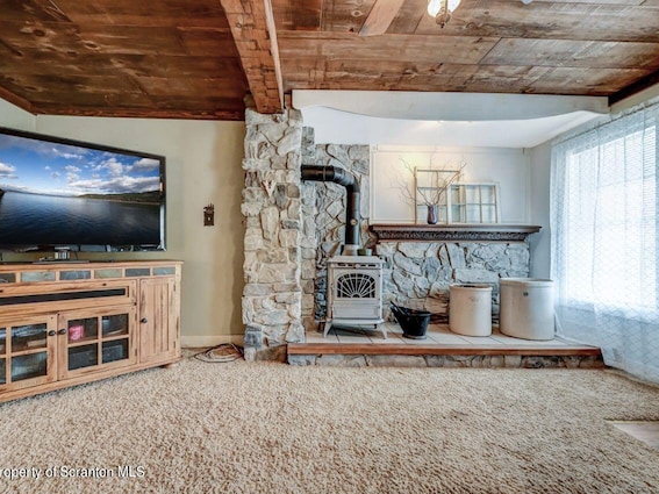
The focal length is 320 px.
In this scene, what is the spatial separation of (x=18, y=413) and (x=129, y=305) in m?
0.80

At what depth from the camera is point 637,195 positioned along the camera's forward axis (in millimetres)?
2480

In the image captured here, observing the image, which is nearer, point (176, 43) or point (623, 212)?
point (176, 43)

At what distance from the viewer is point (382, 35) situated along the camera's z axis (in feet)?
6.44

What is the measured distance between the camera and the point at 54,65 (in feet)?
7.14

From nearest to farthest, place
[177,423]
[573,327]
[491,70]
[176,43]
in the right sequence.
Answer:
1. [177,423]
2. [176,43]
3. [491,70]
4. [573,327]

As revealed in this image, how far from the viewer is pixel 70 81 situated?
7.85 ft

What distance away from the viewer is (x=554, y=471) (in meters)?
1.42

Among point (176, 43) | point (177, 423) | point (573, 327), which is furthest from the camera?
point (573, 327)

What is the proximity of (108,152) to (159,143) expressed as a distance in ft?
2.00

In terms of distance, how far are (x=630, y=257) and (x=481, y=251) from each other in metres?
1.27

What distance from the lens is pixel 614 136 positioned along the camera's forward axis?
264 cm

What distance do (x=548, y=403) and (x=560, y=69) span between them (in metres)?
2.34

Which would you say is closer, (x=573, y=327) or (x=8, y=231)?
(x=8, y=231)

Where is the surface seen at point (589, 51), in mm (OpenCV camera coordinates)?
(1731, -1304, 2211)

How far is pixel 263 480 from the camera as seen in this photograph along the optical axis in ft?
4.23

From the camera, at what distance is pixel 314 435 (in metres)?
1.61

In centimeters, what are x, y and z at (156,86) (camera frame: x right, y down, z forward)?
(-140, -129, 250)

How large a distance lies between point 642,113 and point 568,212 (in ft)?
2.87

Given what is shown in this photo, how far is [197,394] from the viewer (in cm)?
201

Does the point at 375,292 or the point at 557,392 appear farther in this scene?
the point at 375,292

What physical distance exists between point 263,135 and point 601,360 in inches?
130

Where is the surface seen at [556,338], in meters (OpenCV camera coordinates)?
(2.04, 0.83, 2.97)
